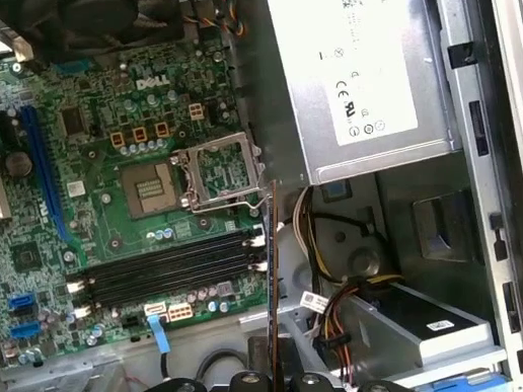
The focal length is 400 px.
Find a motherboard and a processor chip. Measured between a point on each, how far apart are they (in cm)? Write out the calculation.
Motherboard: at (99, 175), depth ≈ 32.7 cm
Processor chip: at (147, 183), depth ≈ 32.9 cm
Gap across the image ≈ 3.9 cm
Depth gap = 32.9 − 32.7 = 0.2 cm
Straight-line distance = √(gap across the image² + depth gap²) = √(3.9² + 0.2²) = 3.9 cm
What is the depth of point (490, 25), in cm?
18.6
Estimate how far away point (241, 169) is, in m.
0.334
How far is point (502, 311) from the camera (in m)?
0.202
